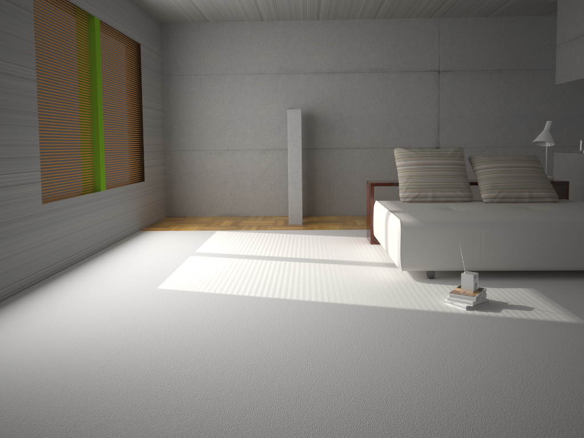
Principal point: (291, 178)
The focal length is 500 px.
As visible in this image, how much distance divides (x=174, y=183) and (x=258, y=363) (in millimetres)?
5936

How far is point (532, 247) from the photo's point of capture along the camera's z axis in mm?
4201

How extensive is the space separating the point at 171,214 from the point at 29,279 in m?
4.14

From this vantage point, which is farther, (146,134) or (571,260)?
(146,134)

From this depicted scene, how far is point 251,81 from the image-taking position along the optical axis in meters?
8.14

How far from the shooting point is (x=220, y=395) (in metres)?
2.35

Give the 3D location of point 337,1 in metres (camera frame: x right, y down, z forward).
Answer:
(0.63, -2.46, 7.03)

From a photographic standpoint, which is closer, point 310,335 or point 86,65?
point 310,335

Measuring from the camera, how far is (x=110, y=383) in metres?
2.49

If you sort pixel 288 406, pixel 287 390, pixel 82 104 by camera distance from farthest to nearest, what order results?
pixel 82 104
pixel 287 390
pixel 288 406

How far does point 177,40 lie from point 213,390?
6744 millimetres

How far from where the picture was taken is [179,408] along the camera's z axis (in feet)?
7.35

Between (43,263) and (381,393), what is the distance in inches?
131

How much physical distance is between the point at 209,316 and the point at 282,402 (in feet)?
4.16

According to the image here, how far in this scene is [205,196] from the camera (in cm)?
829

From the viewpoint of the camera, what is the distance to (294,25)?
8.06 meters

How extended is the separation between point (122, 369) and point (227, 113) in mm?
5922

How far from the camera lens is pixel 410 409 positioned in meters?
2.21

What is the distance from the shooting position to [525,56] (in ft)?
26.2

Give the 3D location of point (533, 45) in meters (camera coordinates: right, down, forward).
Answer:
(3.82, -2.11, 7.97)

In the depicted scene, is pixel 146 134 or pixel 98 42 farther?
pixel 146 134

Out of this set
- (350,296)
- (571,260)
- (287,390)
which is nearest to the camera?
(287,390)

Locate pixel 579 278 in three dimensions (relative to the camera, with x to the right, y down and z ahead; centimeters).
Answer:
(245, 85, 429)
